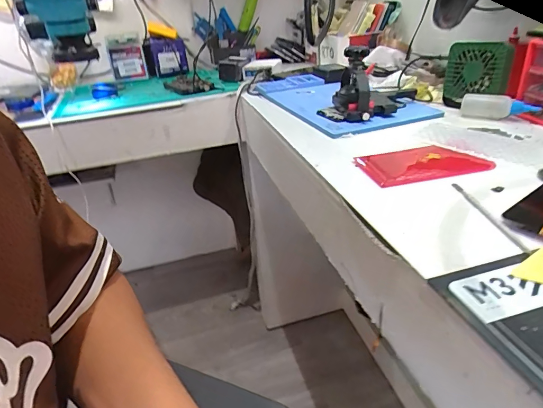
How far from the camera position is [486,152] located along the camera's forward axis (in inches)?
19.87

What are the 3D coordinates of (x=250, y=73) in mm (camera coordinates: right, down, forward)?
(-51, -316, 928)

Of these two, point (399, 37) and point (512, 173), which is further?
point (399, 37)

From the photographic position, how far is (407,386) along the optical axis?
0.963m

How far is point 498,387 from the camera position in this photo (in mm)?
253

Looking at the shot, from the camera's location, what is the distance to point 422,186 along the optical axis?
46.1 cm

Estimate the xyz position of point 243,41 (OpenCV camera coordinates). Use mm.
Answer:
(-80, -456, 1077)

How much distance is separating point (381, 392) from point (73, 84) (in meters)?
1.181

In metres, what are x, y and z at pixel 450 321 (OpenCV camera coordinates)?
(0.135, 0.089, 0.289)

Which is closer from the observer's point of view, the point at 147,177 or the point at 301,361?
the point at 301,361

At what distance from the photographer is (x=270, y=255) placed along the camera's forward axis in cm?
121.3

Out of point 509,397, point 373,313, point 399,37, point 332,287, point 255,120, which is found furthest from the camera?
point 332,287

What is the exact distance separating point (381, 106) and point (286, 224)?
519 millimetres

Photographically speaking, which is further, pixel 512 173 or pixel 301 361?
pixel 301 361

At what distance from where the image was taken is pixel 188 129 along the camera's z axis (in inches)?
33.81

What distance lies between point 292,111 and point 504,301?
0.516m

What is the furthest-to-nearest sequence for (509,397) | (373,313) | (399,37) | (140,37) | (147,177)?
(147,177) > (140,37) > (399,37) > (373,313) > (509,397)

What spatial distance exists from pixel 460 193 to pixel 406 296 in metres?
0.156

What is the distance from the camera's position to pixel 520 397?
0.771ft

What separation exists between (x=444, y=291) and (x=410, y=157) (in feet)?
0.923

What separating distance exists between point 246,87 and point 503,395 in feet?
2.544

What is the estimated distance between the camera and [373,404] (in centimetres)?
105.0

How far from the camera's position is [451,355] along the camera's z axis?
0.970 ft
